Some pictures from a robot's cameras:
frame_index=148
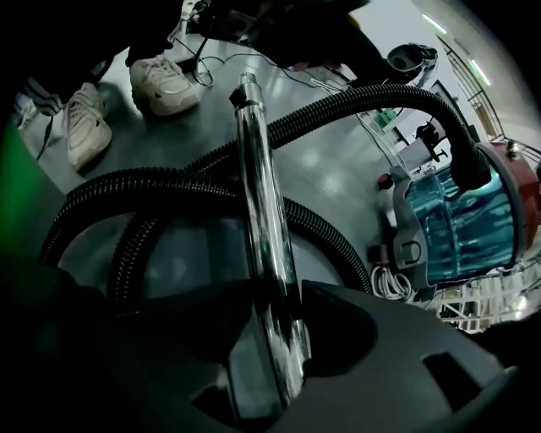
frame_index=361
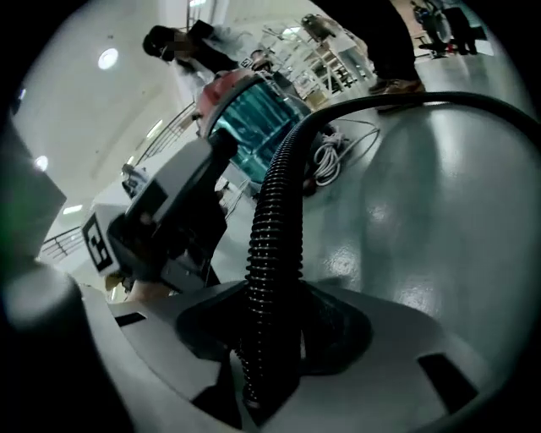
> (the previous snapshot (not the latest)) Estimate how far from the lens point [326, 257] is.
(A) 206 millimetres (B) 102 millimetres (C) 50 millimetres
(A) 206 millimetres
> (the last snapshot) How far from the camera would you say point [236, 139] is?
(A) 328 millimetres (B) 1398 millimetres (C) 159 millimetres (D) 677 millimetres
(A) 328 millimetres
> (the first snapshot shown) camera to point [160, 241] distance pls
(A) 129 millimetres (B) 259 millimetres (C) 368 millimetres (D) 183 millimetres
(A) 129 millimetres
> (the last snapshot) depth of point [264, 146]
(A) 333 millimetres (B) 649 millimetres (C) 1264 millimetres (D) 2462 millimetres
(A) 333 millimetres
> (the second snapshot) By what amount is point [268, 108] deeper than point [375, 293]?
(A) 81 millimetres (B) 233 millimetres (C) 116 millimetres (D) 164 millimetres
(D) 164 millimetres
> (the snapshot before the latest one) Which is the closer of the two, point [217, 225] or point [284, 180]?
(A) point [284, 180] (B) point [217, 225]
(B) point [217, 225]
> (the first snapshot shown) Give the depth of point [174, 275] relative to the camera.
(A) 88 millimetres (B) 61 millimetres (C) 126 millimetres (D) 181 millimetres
(C) 126 millimetres
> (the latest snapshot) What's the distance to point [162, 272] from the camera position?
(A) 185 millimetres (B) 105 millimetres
(B) 105 millimetres
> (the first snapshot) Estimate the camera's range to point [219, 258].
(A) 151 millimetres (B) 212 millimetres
(A) 151 millimetres
